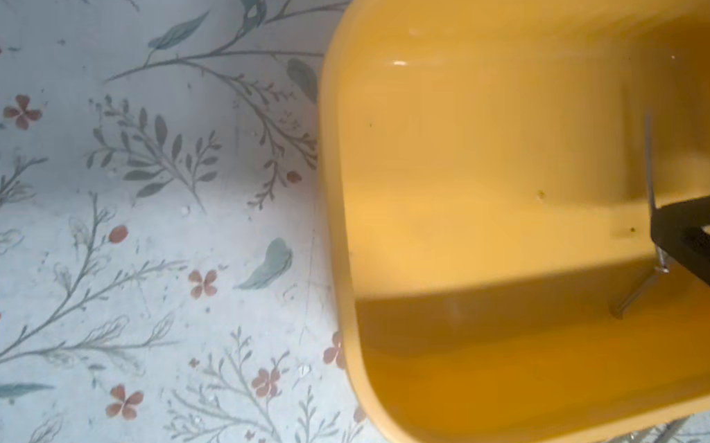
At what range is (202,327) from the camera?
196mm

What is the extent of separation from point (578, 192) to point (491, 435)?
0.423 ft

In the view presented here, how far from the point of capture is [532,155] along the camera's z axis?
0.23 m

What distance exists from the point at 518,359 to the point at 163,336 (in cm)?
16.0

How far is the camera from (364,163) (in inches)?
8.28

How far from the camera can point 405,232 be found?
217 millimetres

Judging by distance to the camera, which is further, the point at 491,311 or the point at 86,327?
the point at 491,311

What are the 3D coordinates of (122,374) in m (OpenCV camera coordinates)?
(-0.095, 0.058, 0.187)

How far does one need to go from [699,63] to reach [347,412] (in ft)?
0.83

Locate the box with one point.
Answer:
[339,237]

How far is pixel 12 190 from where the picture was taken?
0.17 m

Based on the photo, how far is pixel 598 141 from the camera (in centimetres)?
24.4

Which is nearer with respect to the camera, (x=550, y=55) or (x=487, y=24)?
(x=487, y=24)

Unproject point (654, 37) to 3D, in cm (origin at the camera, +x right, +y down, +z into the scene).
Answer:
(15.4, -8.9, 24.5)

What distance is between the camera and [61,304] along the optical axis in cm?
18.1

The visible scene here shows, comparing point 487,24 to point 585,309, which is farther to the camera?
point 585,309

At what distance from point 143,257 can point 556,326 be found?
0.651ft

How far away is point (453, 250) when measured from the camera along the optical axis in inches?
8.83
